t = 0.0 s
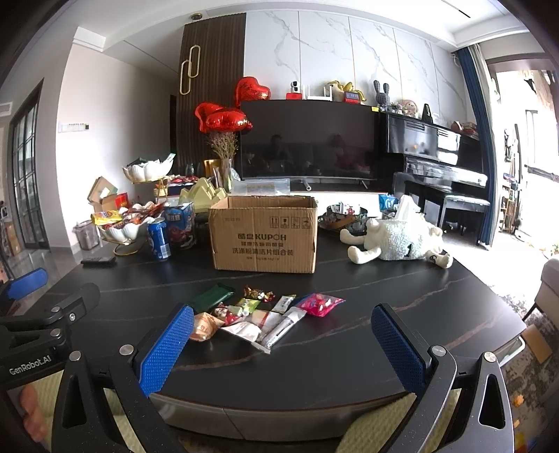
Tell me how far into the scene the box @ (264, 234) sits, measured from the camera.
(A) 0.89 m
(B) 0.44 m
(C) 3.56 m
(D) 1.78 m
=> B
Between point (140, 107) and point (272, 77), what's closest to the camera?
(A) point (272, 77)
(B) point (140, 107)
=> A
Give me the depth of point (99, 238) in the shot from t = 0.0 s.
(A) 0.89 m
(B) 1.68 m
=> B
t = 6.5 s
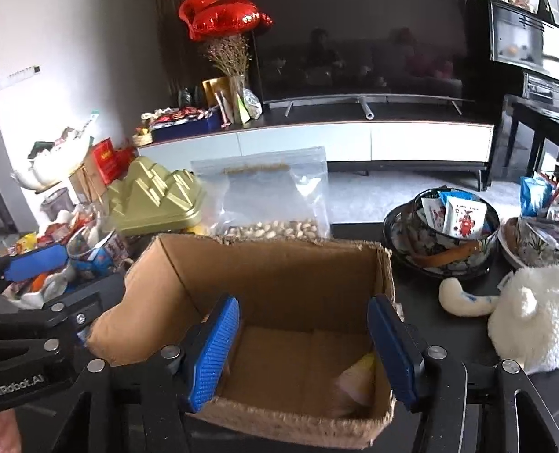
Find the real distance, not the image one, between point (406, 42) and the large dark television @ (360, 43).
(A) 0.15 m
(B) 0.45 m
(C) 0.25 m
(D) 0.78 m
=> C
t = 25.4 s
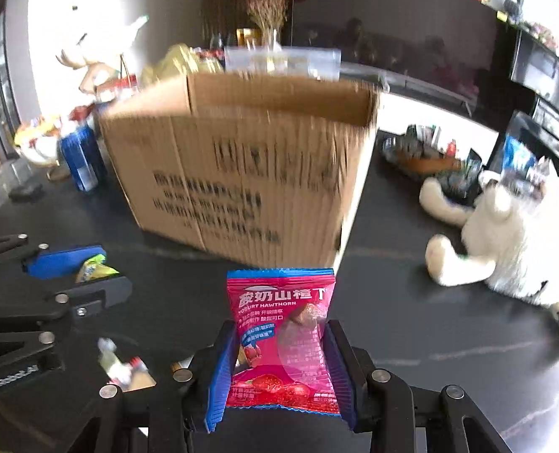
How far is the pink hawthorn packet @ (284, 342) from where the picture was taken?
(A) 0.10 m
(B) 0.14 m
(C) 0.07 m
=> A
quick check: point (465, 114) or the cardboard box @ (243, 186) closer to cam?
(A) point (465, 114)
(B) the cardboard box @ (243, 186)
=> B
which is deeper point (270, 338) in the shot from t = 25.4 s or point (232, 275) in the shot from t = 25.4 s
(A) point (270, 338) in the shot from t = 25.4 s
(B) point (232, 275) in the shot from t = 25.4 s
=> B
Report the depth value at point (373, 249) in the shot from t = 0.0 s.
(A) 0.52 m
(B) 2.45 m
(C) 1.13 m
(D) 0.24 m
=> A
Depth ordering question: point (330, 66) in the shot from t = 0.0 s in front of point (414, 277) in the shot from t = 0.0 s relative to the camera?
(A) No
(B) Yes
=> A
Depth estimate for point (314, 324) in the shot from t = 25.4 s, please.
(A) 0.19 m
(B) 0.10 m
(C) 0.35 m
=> B
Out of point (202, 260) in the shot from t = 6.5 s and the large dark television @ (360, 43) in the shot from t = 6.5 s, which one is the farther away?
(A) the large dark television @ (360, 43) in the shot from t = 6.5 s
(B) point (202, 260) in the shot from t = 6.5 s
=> A
